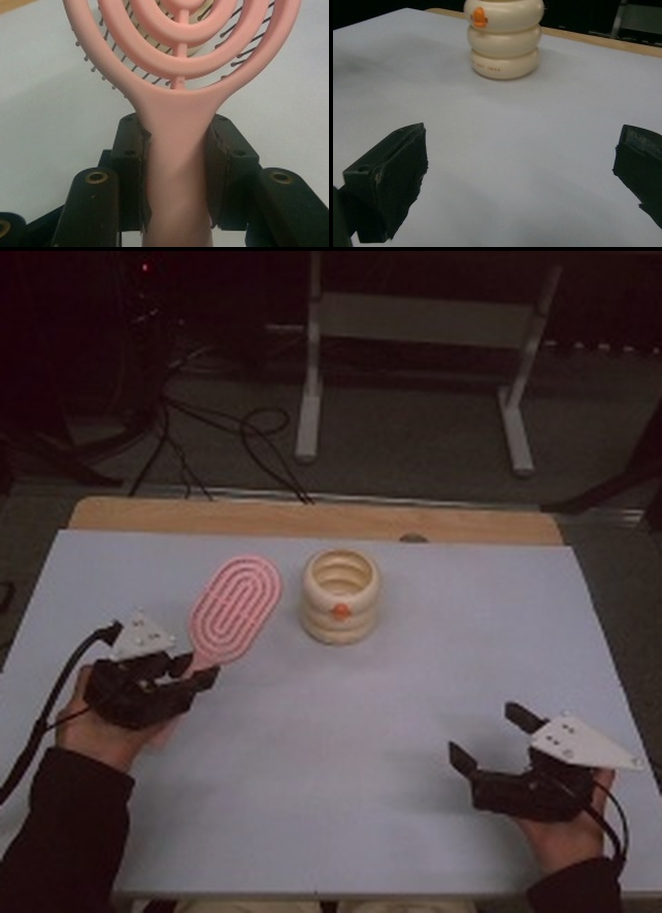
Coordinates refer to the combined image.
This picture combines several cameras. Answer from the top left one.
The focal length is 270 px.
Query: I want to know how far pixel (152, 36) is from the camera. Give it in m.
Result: 0.075 m
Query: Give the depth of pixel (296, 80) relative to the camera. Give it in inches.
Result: 11.7 in
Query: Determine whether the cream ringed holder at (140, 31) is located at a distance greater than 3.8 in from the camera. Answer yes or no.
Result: no
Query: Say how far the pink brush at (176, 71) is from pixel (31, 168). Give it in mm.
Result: 184 mm
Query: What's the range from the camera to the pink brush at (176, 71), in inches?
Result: 2.9 in
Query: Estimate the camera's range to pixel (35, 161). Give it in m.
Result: 0.215 m
